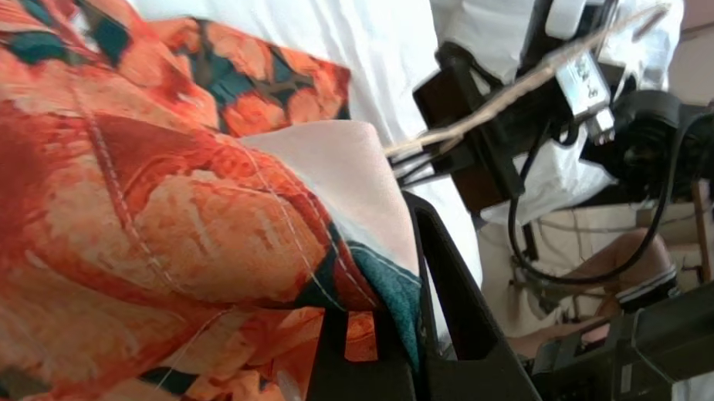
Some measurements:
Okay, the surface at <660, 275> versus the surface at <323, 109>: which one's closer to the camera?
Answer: surface at <323, 109>
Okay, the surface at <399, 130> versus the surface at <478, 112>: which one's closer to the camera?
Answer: surface at <478, 112>
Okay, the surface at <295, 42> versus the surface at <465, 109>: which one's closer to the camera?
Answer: surface at <465, 109>
